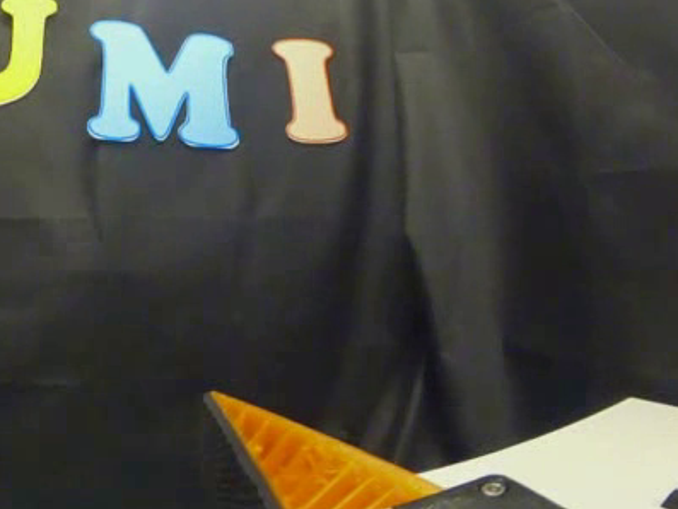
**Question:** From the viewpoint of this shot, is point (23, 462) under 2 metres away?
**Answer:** Yes

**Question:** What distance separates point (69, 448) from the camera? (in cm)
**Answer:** ~101.1 centimetres

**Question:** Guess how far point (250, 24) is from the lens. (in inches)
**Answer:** ~48.8 inches

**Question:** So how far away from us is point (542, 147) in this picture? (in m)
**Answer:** ~1.042 metres

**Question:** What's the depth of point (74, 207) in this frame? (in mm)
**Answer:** ~999 millimetres

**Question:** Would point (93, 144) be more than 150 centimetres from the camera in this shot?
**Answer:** No

